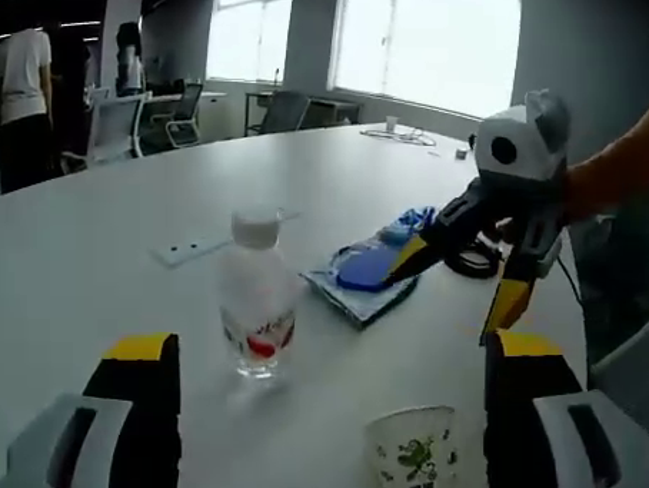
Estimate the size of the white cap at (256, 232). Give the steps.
Real span ≈ 2.6 cm
Edge pixels: (256, 208), (256, 248)
Apparent span = 248 − 208 = 40 px
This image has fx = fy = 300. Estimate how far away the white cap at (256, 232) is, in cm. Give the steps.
Depth = focal length × real span ÷ apparent span = 300 × 2.6 ÷ 40 = 19.5 cm
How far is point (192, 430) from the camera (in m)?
0.18
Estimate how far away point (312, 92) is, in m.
3.00
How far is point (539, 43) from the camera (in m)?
1.66
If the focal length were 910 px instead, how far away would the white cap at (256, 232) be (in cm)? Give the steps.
Depth = focal length × real span ÷ apparent span = 910 × 2.6 ÷ 40 = 59.1 cm
